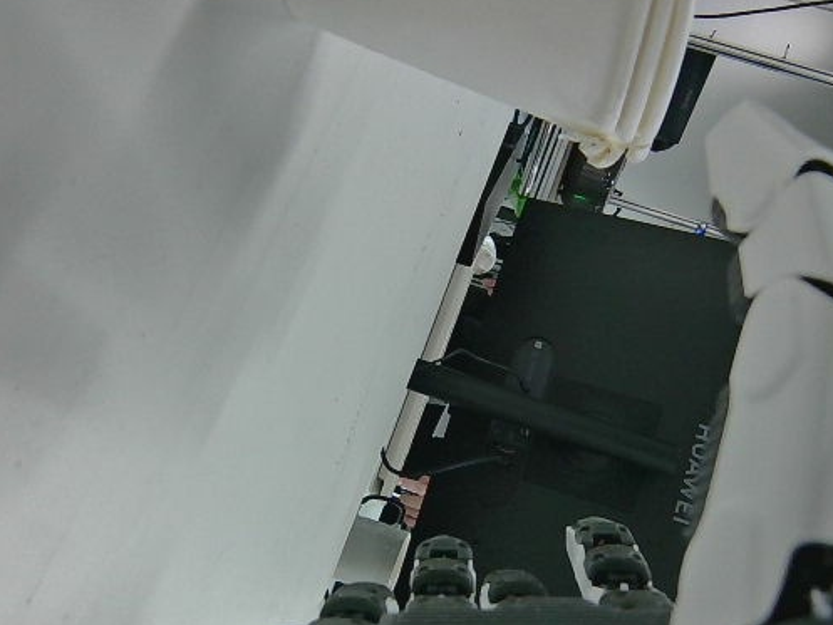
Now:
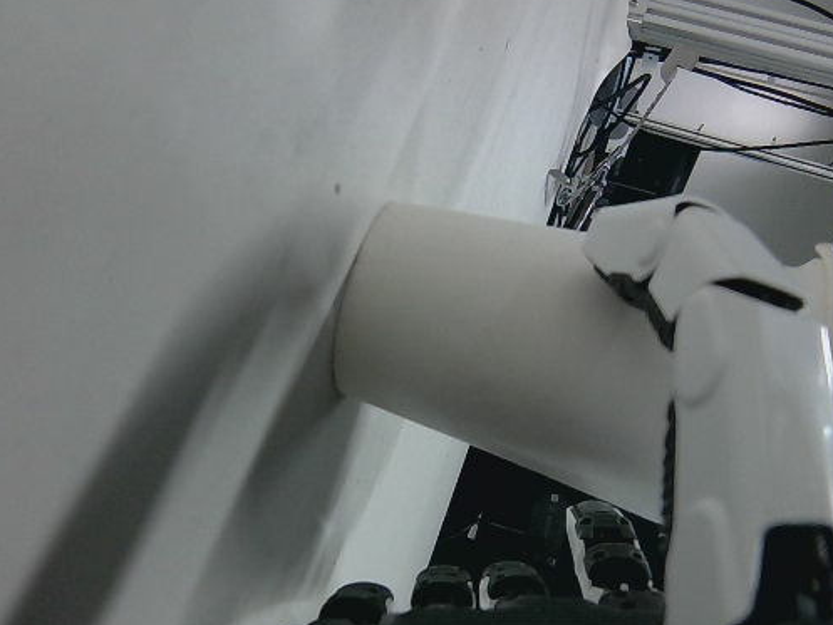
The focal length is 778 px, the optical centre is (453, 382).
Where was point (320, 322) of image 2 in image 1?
out of view
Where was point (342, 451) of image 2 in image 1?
[294, 92]
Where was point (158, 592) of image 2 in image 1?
[120, 43]
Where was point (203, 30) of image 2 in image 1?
out of view
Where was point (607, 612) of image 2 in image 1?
on the gripper
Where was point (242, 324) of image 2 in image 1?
out of view
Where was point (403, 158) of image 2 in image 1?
out of view
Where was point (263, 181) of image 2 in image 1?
out of view
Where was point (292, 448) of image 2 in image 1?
[240, 26]
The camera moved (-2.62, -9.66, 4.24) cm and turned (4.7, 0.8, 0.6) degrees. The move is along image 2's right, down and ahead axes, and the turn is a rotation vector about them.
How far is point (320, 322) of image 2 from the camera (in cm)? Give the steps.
Match in image 1: out of view, so can't triangulate
Depth by eye ≈ 17.6 cm
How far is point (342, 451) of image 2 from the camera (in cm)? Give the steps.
Match in image 1: (294, 92)
Lens distortion: small
Without the rotation = (294, 92) rotated by (-4.7, -0.8, -0.6) degrees = (284, 164)
Parallax in y = 164 − 451 = -287 px
Pixels from centre = 164 − 382 = -218 px
Depth = (focal length × move down − pixels from centre × move ahead) / parallax = (778 × (-9.66) − (-218) × 4.24) / (-287) = (-7515.48 − (-924.32)) / (-287) = -6591.16 / (-287) = 23.0 cm
